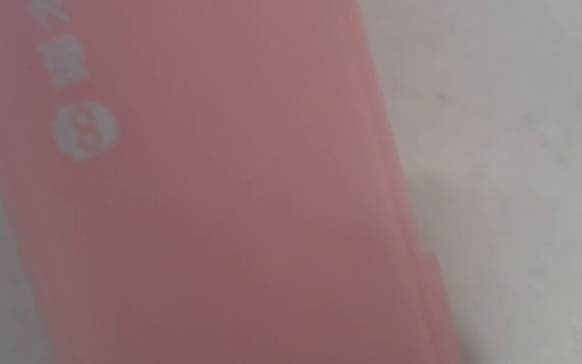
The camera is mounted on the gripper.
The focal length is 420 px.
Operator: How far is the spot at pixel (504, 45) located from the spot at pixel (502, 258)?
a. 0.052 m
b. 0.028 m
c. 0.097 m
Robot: a.
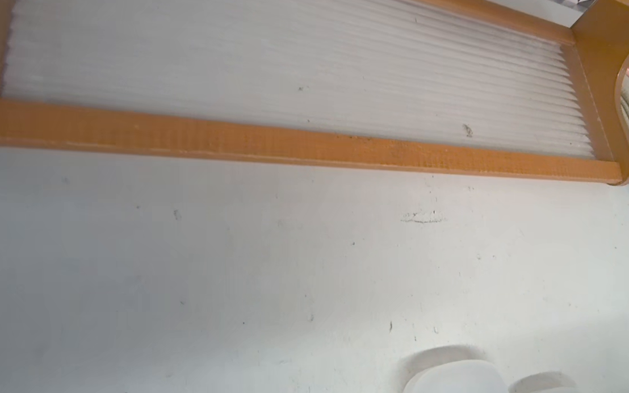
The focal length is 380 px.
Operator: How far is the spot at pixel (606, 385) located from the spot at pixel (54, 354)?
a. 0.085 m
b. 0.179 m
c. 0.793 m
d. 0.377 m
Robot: d.
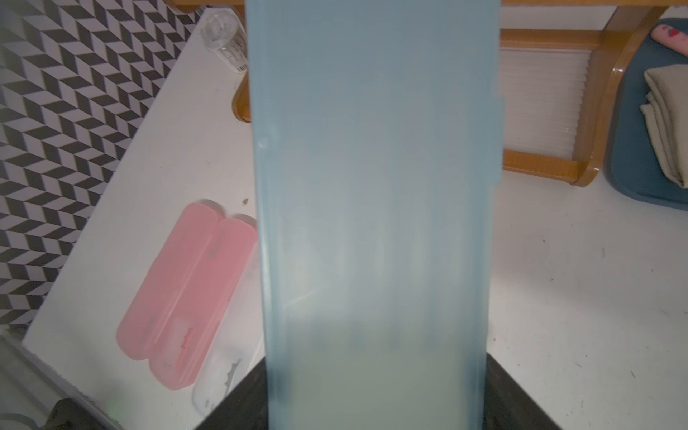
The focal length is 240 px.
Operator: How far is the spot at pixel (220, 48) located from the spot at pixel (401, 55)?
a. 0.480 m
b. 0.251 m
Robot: a.
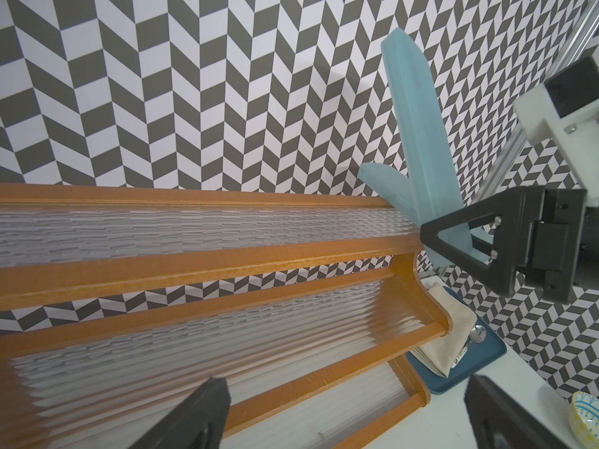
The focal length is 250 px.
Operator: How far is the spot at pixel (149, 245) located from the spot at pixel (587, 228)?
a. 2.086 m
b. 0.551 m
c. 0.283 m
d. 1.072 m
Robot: c.
